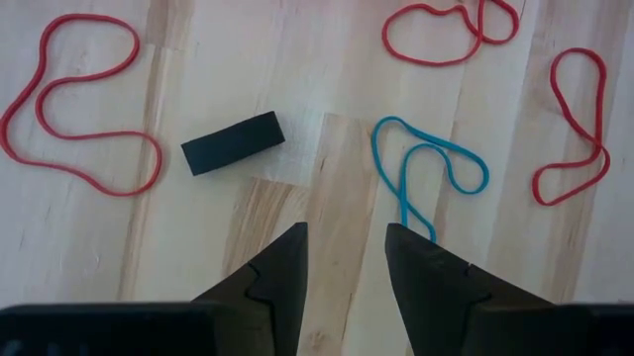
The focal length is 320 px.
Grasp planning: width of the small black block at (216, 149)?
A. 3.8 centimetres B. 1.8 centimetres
B.

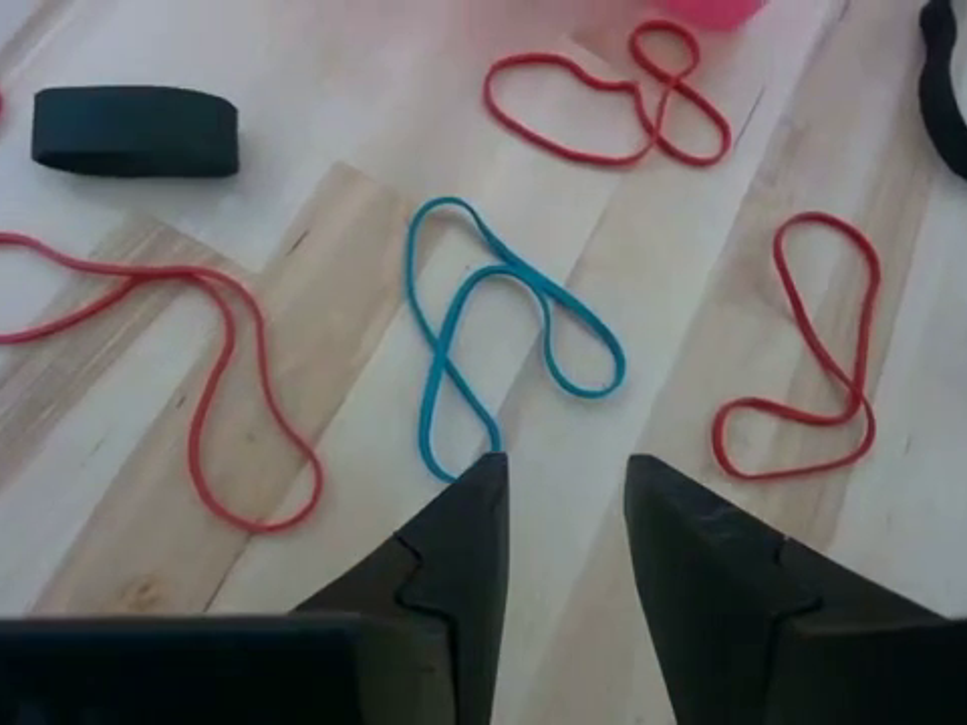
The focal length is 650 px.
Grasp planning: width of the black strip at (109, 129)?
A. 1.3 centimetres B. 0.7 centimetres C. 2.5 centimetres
C.

